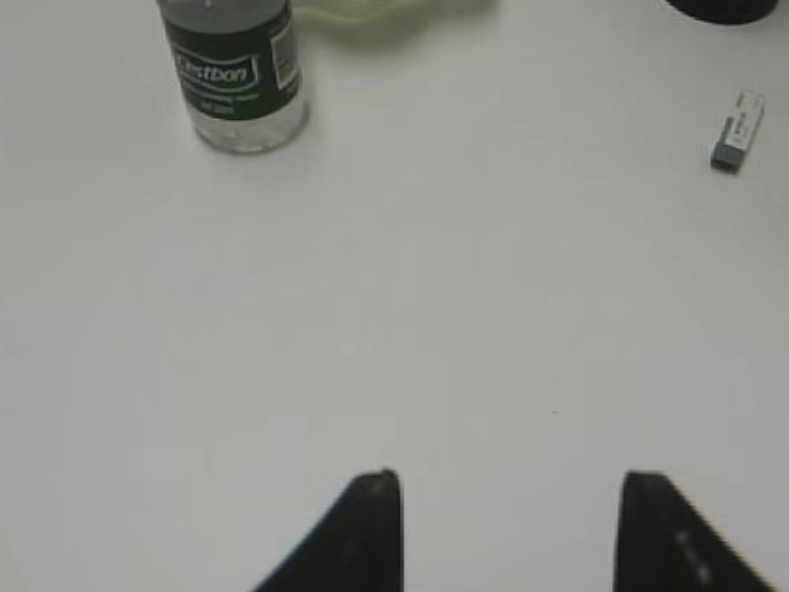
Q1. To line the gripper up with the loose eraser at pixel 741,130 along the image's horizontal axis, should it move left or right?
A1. Right

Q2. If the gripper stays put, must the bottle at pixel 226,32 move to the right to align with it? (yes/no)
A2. Yes

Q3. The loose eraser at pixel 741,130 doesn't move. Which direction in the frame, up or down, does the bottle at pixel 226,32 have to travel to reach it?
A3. Down

